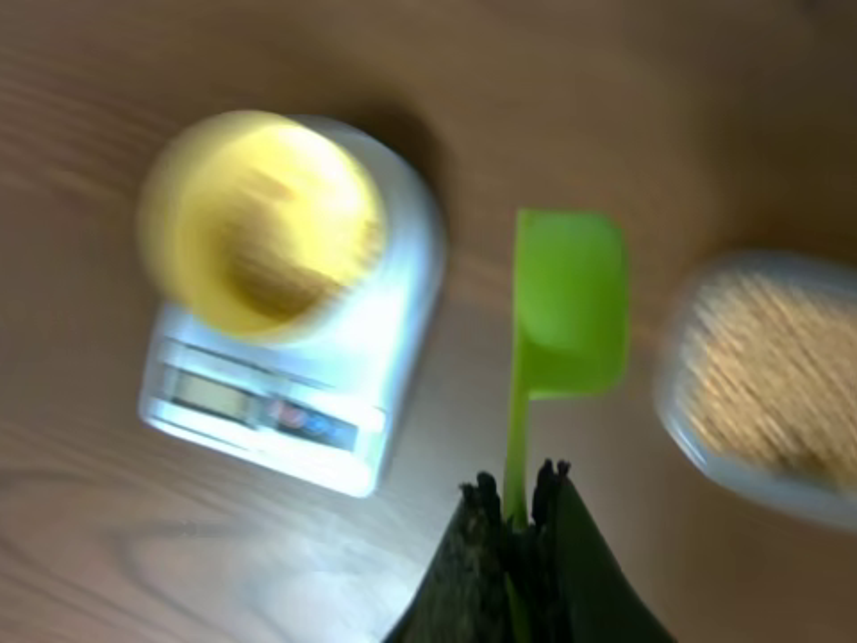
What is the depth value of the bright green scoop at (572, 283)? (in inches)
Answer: 4.3 inches or so.
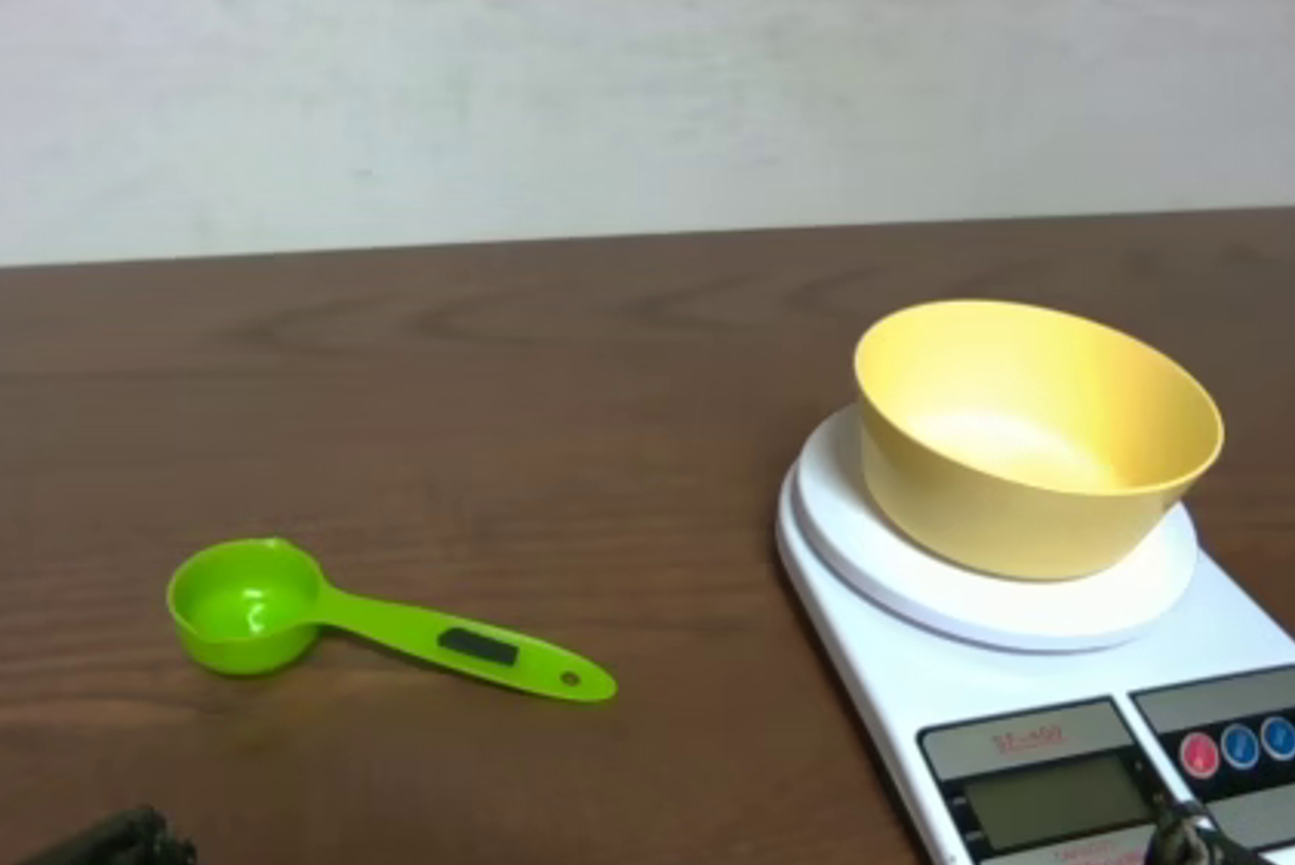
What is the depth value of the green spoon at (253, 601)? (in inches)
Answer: 12.8 inches or so.
